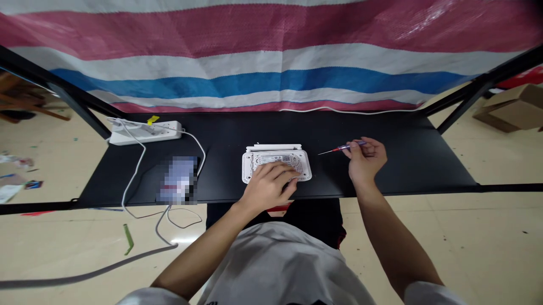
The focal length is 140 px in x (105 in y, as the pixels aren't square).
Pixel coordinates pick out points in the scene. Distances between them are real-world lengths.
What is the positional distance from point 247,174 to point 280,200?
0.124 m

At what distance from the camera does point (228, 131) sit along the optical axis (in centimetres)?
46.2

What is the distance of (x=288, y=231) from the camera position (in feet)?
1.346

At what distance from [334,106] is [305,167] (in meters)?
0.333

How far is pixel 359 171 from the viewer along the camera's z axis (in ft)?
1.083

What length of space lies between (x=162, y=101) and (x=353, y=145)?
0.583 meters

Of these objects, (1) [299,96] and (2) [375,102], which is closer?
(1) [299,96]

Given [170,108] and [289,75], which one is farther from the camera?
[170,108]

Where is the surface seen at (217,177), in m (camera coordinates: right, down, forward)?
(-0.172, 0.099, 0.409)

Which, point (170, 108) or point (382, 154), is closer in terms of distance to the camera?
point (382, 154)

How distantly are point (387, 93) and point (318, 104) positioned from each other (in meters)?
0.204

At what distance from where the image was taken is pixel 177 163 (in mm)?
405

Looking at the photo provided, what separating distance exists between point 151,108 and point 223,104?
0.283 metres

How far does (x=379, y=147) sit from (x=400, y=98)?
0.286 meters

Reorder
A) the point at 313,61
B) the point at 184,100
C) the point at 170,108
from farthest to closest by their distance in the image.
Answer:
the point at 170,108 > the point at 184,100 > the point at 313,61

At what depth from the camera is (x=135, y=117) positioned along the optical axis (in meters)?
0.484

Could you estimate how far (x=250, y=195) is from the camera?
270 millimetres

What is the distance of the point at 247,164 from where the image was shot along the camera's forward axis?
1.188 feet

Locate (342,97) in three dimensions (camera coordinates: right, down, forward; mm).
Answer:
(221, -240, 441)

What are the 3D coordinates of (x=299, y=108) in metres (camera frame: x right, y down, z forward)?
(0.092, -0.218, 0.495)

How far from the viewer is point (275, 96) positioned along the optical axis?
0.430 meters

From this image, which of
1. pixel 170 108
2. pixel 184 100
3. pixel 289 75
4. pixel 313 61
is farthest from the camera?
pixel 170 108

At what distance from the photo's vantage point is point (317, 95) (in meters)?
0.439
